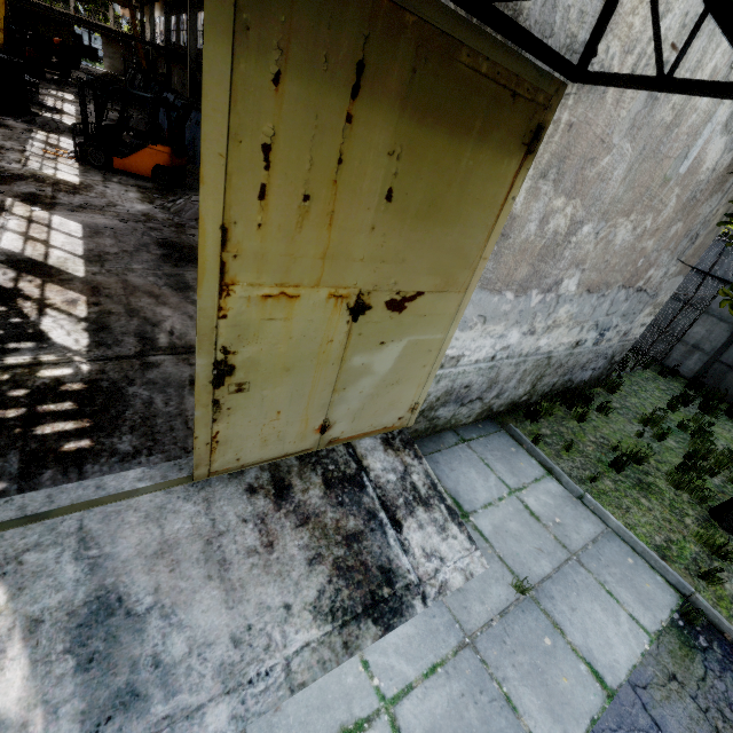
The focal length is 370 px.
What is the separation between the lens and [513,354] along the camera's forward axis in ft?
18.3

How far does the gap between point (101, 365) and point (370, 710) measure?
15.0 feet

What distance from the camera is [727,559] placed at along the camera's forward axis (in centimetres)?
528

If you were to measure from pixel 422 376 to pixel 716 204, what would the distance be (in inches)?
243

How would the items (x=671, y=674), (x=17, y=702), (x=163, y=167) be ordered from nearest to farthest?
(x=17, y=702), (x=671, y=674), (x=163, y=167)

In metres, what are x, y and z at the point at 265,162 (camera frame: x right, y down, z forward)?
(-0.62, -1.25, 2.25)

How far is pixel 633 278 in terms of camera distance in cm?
624

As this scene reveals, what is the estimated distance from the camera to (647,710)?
3379 mm

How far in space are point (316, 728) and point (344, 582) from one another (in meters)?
1.01

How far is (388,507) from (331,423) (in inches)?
46.1

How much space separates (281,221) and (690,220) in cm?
701

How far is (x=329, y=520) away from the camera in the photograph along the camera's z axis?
3830 millimetres

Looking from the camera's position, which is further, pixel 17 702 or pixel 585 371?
pixel 585 371

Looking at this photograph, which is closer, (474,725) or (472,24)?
(472,24)

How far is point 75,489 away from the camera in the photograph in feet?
10.6

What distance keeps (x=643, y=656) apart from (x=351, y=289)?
15.6 feet

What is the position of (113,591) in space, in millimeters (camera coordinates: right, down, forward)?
(-1947, 1735, 2826)

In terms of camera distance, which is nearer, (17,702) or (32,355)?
(17,702)

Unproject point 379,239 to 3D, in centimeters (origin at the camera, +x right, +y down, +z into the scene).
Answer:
(11, -105, 303)

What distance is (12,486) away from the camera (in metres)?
3.11

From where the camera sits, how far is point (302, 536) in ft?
11.9

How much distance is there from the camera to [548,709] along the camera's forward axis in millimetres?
3176

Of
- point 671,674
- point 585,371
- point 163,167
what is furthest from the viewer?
point 163,167
